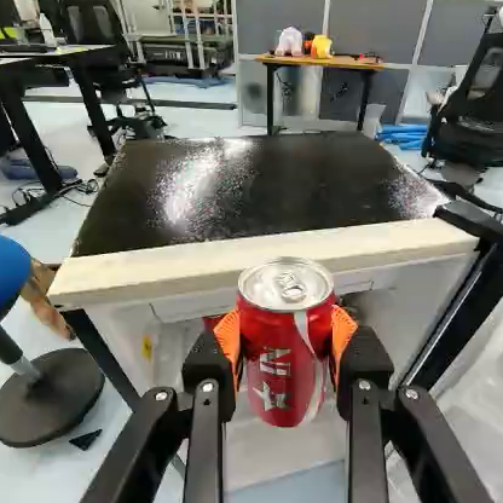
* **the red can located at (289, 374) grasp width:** 0.045 metres
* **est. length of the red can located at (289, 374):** 0.113 metres
